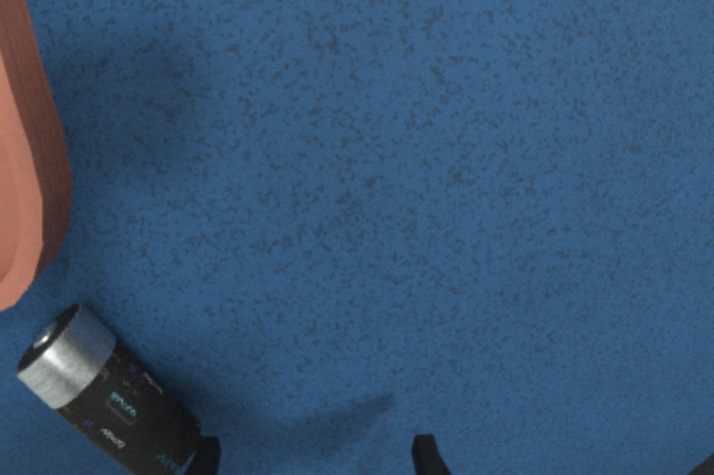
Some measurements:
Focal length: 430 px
Question: What side-to-side motion aligns the claw with pixel (366, 398)?
Answer: It's 0.8 inches right.

Question: What side-to-side motion aligns the claw with the battery?
Answer: It's 2.5 inches left.

Question: What side-to-side motion aligns the claw with pixel (693, 264)?
Answer: It's 6.0 inches right.

Question: What side-to-side motion aligns the claw with pixel (435, 145)?
Answer: It's 1.2 inches right.

